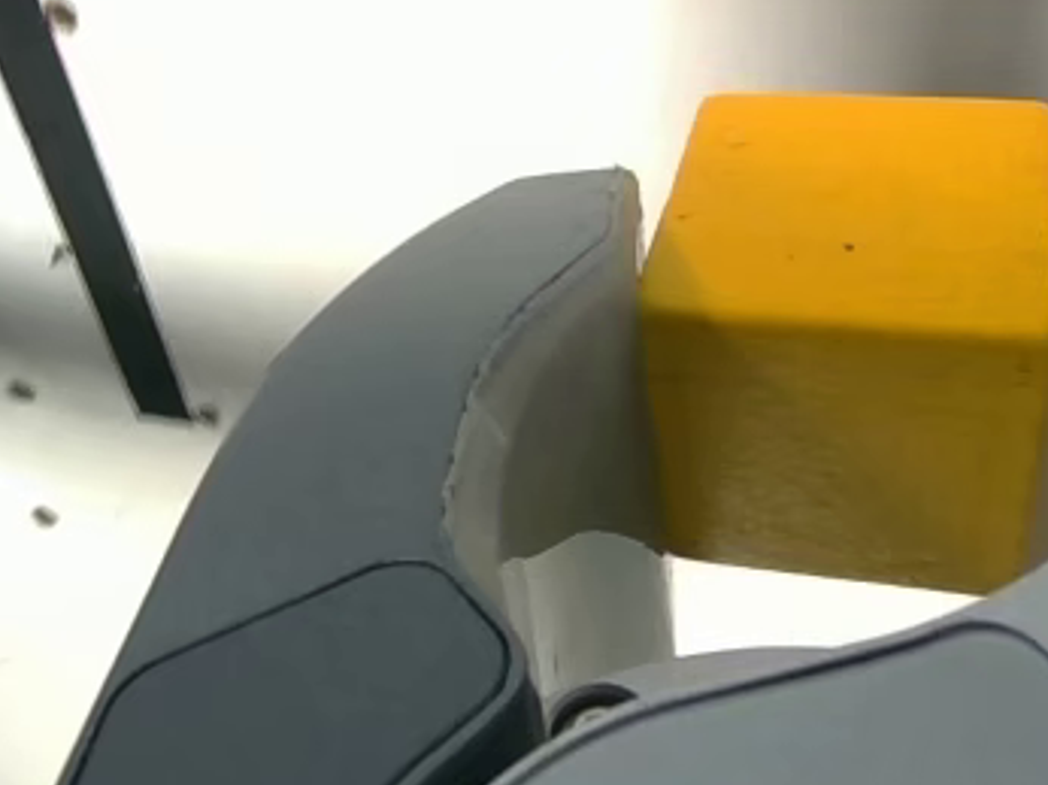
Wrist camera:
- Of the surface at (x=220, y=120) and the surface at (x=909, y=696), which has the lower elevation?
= surface at (x=220, y=120)
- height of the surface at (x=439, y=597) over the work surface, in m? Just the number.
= 0.186
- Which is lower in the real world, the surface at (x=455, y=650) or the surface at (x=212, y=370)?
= surface at (x=212, y=370)
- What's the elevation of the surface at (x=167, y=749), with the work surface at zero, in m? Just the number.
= 0.198
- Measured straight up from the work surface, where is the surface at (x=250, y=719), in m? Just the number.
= 0.196
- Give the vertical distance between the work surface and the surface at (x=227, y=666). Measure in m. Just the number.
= 0.192
